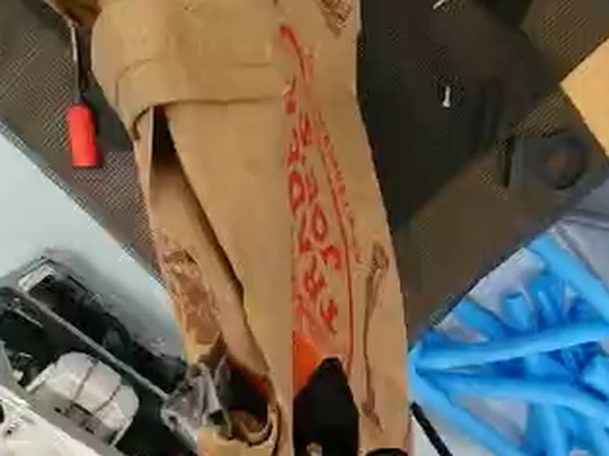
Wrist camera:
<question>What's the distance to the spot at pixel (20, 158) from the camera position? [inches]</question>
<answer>43.2 in</answer>
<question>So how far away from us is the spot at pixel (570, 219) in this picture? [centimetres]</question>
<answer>109.0 cm</answer>
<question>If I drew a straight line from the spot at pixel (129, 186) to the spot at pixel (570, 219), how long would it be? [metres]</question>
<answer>0.979 m</answer>
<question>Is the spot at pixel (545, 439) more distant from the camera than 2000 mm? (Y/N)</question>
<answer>N</answer>
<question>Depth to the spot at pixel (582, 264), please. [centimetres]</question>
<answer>120.5 cm</answer>
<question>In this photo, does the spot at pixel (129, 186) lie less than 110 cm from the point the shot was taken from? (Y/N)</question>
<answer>Y</answer>
